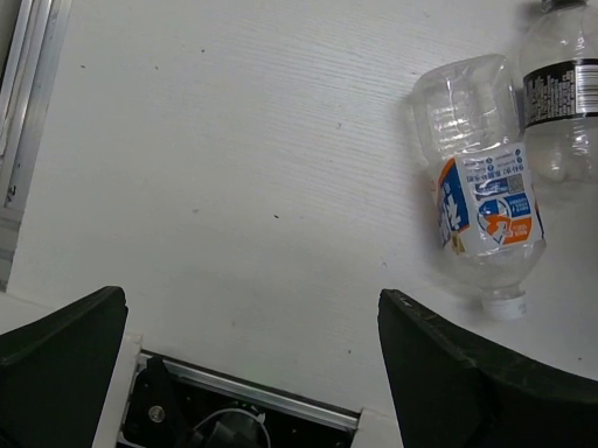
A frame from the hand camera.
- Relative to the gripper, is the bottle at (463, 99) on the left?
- nope
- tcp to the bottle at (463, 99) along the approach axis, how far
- approx. 209 mm
